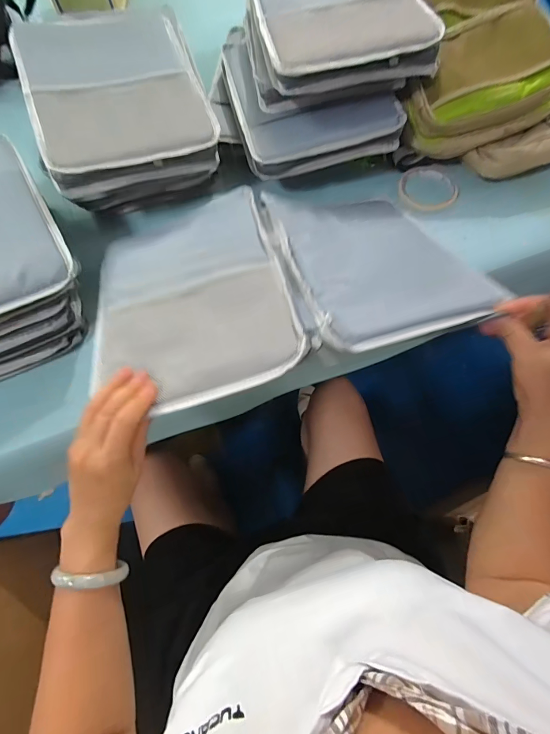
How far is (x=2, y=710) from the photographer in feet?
1.443

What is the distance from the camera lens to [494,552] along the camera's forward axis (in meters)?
0.368

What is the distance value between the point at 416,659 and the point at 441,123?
60.4 centimetres

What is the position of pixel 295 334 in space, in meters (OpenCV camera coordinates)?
(0.020, -0.033, 0.345)

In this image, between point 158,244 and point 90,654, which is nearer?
point 90,654

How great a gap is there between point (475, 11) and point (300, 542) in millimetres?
779

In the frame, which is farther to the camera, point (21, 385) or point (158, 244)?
point (21, 385)

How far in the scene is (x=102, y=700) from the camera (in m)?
0.291

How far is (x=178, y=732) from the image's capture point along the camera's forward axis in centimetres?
20.5

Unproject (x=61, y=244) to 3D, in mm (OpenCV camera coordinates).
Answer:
(-255, -146, 416)

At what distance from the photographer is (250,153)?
490 millimetres

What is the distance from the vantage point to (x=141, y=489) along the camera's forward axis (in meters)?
0.603

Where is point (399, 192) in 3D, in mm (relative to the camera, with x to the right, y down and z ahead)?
(195, -272, 544)

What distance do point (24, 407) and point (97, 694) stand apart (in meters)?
0.479

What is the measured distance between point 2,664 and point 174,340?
50.3 cm

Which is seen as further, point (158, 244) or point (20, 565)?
point (20, 565)

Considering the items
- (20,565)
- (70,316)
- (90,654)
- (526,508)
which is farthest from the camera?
(20,565)

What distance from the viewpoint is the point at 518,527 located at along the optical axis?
355 mm

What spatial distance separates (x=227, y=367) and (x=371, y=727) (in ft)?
0.884

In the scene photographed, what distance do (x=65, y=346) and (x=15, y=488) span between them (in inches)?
12.10

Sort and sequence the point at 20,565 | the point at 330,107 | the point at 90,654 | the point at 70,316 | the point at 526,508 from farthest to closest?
the point at 20,565 → the point at 330,107 → the point at 70,316 → the point at 526,508 → the point at 90,654

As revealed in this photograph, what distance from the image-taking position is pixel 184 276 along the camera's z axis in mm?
420

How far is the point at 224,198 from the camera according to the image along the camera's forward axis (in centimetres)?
46.7
